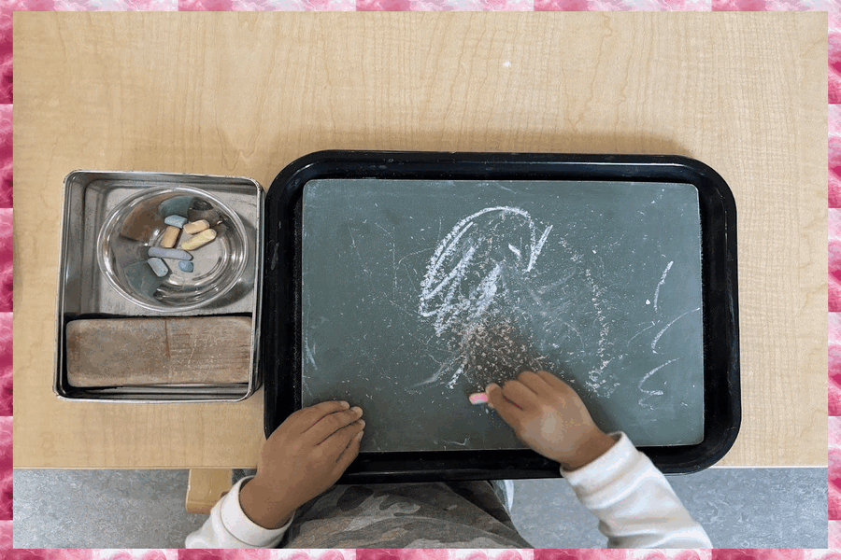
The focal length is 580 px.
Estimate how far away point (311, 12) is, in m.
0.487
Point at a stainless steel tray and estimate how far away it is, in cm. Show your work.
Location: (109, 303)
Edges: (113, 173), (188, 400)
Size in pixels = √((188 - 113)² + (400 - 173)²) = 239 px
Real size ≈ 19.1 cm
Distance = focal length · real size / size in pixels = 580 · 19.1 / 239 = 46.4 cm
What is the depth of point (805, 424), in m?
0.488
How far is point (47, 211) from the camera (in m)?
0.477
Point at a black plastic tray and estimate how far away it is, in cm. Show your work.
Location: (504, 170)
Edges: (264, 286), (735, 312)
Size in pixels = √((735 - 264)² + (312 - 286)²) = 472 px
Real size ≈ 38.2 cm
Distance = focal length · real size / size in pixels = 580 · 38.2 / 472 = 46.9 cm
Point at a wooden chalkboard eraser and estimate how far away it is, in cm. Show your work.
Location: (158, 352)
Edges: (68, 354), (249, 348)
Size in pixels = √((249 - 68)² + (354 - 348)²) = 181 px
Real size ≈ 14.0 cm
Distance = focal length · real size / size in pixels = 580 · 14.0 / 181 = 44.9 cm
